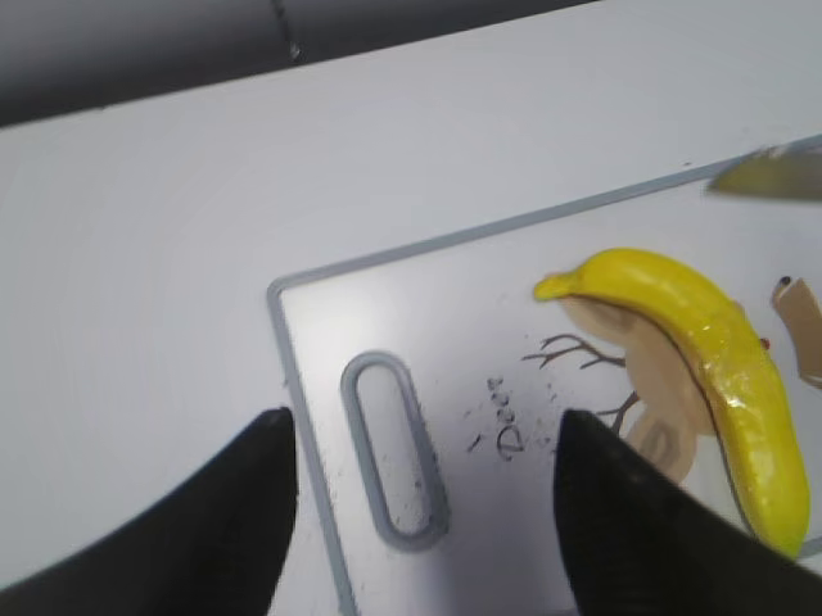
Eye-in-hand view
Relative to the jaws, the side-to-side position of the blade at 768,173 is 20.2 centimeters to the right.
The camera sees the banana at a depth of 32.2 centimeters.
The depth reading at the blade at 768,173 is 36.9 centimeters.
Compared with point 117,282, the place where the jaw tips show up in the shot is lower.
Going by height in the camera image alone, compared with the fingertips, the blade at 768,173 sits higher.
